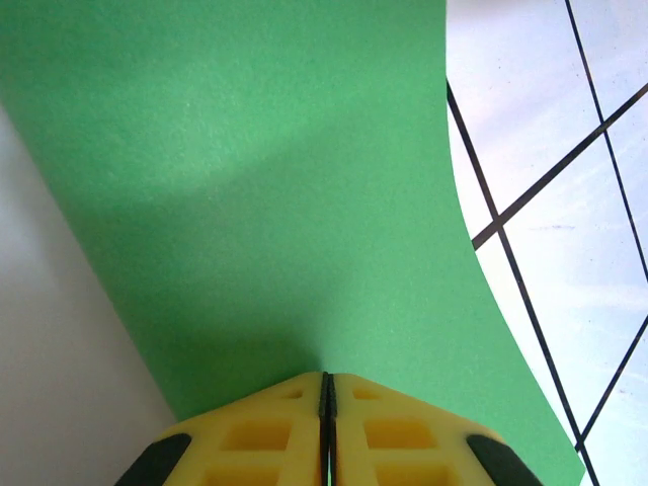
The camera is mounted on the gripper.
Prompt: Depth reading at the spot at pixel (442, 428)? Use m. A rough figure will do.
Response: 0.06

Prompt: With the spot at pixel (187, 216) as zero, what's the depth of the spot at pixel (333, 158)? Use m. A rough figure will do.
Response: 0.02

Prompt: what is distance of the spot at pixel (468, 58) to the camera
Use m. A rough figure will do.
Response: 0.13

Prompt: What's the z-distance of the spot at pixel (260, 29) from the camera? Use m. A rough figure will do.
Response: 0.09

